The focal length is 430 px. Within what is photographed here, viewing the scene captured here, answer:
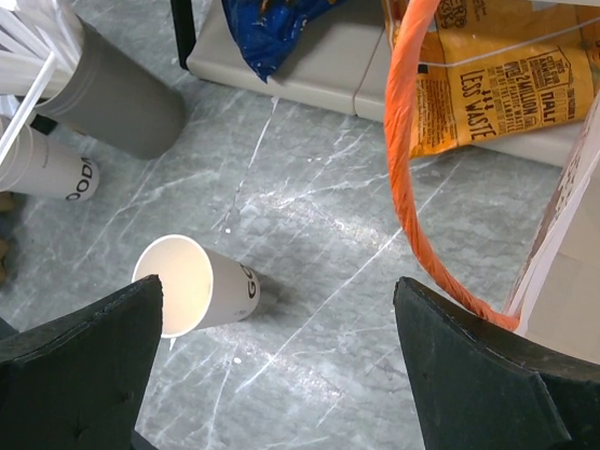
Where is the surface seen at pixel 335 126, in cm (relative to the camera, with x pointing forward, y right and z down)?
(45.6, 3.7, -10.5)

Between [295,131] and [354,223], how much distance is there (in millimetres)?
129

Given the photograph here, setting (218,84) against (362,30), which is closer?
(362,30)

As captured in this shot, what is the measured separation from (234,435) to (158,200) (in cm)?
29.0

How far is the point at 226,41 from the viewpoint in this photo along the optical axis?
50.1cm

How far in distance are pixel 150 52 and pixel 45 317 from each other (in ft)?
1.293

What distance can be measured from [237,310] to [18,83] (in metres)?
0.311

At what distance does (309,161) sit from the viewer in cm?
46.1

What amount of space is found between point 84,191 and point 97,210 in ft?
0.100

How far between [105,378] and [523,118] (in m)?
0.341

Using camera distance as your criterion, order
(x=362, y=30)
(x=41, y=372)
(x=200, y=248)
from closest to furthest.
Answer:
1. (x=41, y=372)
2. (x=200, y=248)
3. (x=362, y=30)

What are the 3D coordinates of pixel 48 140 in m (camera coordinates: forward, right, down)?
(0.504, -0.303, -0.101)

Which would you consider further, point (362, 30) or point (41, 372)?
point (362, 30)

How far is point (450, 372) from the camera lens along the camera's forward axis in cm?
9.7

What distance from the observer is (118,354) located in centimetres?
10.9

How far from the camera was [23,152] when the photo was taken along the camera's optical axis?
1.528 ft

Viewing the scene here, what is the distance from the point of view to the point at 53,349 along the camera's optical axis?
0.083 metres

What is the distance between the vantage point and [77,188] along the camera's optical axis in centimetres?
55.2

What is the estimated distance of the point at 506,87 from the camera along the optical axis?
33.9 centimetres

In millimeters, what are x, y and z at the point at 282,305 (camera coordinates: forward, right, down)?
(439, -19, 84)

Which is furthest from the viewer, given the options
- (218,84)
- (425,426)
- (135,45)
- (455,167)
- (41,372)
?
(135,45)

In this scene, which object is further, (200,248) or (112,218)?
(112,218)

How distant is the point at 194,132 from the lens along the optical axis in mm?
530
